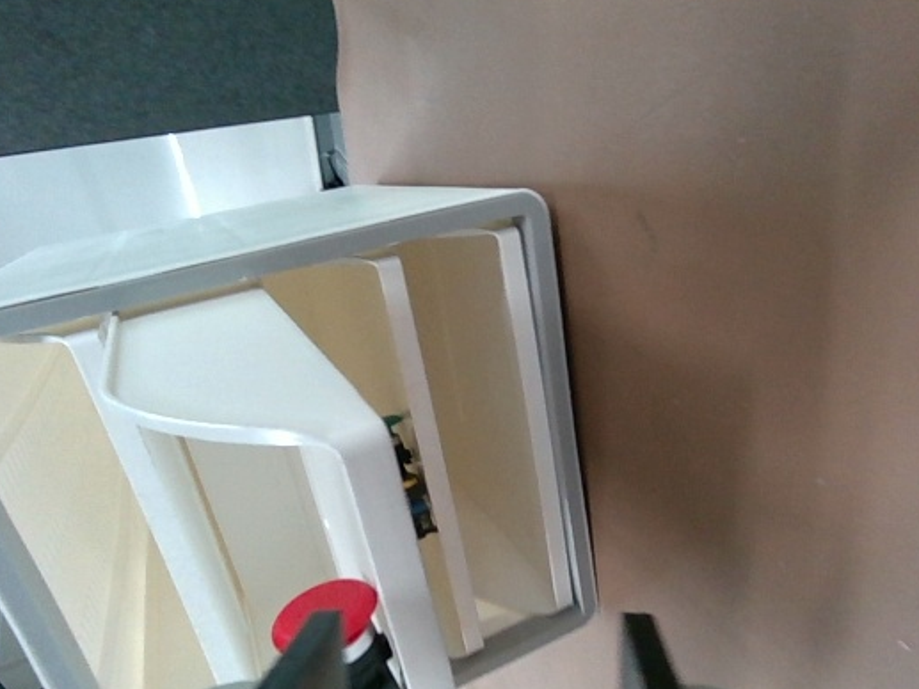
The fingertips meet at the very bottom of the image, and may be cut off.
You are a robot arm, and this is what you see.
> What's the spacing between the jaw tips and the red-capped button? A rough figure will do.
121 mm.
